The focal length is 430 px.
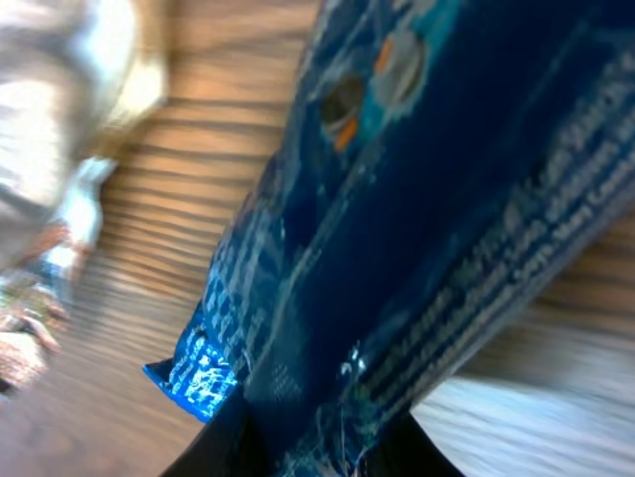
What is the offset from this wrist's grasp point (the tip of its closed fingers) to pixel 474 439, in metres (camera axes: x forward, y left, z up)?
(0.006, -0.038, -0.012)

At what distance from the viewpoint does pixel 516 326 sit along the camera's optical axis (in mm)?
86

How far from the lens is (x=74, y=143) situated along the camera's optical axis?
100mm

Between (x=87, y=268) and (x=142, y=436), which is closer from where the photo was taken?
(x=87, y=268)

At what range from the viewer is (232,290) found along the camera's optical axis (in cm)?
8.9

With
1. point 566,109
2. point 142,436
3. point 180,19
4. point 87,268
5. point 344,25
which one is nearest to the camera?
point 566,109

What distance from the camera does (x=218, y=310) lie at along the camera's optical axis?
0.094 metres

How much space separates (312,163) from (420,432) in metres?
0.046

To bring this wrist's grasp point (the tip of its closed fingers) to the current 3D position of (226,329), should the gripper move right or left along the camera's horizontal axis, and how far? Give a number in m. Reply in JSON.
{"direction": "left", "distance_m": 0.018}

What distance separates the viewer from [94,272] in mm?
137

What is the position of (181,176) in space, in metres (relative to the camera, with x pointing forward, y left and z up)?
(0.107, 0.034, 0.015)

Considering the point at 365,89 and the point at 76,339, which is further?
the point at 76,339

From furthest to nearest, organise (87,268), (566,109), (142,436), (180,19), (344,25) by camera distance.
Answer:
(142,436), (87,268), (180,19), (344,25), (566,109)

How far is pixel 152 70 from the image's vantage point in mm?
96

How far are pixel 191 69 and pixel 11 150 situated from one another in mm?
45

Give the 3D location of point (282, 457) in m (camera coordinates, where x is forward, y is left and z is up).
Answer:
(0.071, 0.006, -0.036)

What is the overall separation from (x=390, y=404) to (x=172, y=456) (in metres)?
0.131

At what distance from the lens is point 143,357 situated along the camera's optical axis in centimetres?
14.3

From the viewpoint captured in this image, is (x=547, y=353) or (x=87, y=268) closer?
(x=547, y=353)

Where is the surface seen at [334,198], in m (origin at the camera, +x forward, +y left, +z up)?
(0.066, -0.003, 0.006)

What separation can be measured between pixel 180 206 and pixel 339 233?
6.2 cm

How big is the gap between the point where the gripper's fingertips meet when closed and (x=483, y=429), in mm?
41

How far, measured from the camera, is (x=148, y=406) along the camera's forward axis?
0.501ft

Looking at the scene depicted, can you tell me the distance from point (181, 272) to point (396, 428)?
3.02 inches

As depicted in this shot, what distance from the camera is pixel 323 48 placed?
7.3 centimetres

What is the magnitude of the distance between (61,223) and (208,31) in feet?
0.204

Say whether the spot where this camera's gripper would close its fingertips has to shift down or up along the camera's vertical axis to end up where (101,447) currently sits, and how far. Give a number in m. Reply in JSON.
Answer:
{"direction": "down", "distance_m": 0.055}
